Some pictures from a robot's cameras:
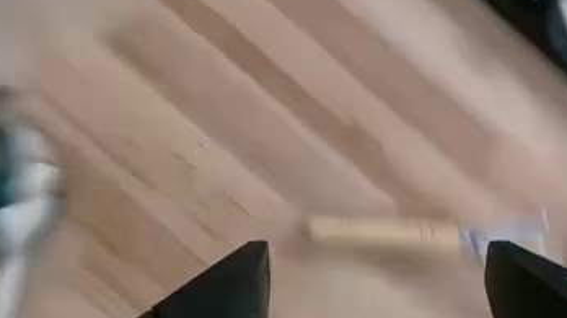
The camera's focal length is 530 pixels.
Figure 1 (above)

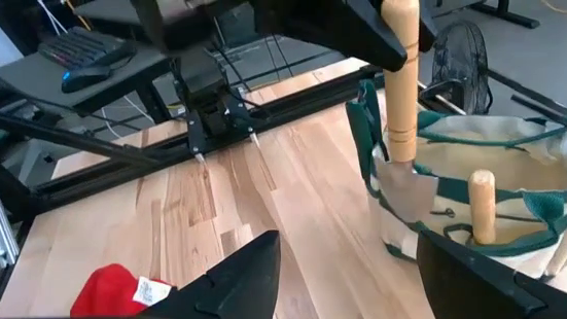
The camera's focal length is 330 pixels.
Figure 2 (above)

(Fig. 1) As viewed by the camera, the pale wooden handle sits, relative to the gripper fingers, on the right.
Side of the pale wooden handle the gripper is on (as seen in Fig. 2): left
